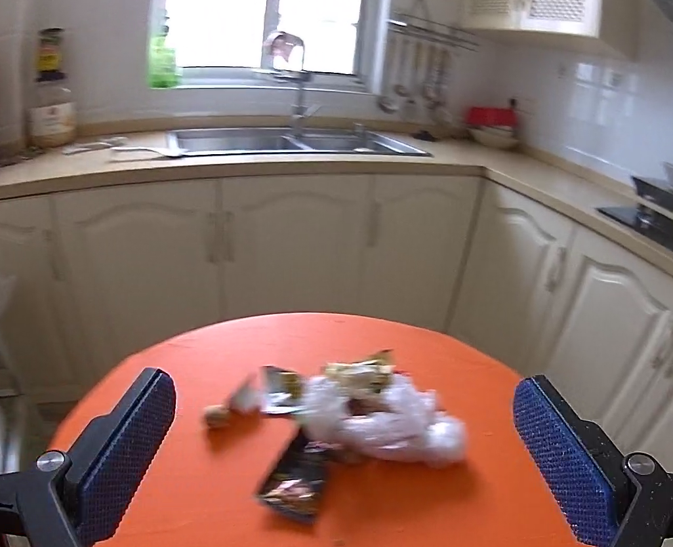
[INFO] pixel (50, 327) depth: 1177 mm
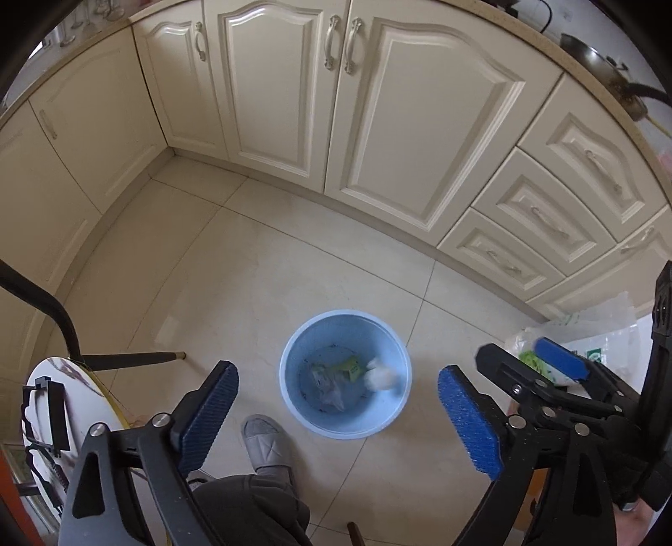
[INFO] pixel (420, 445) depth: 681 mm
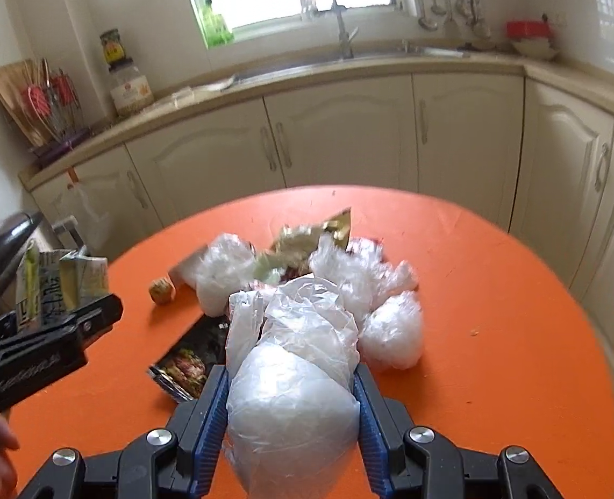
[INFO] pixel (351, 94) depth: 854 mm
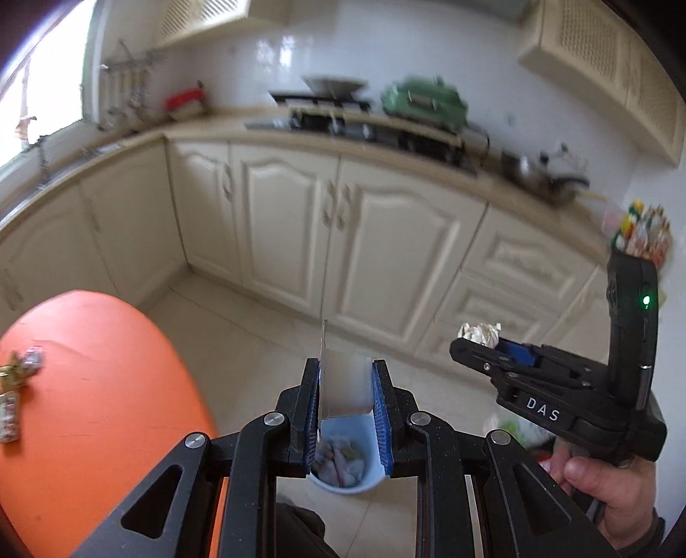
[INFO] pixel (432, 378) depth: 1128 mm
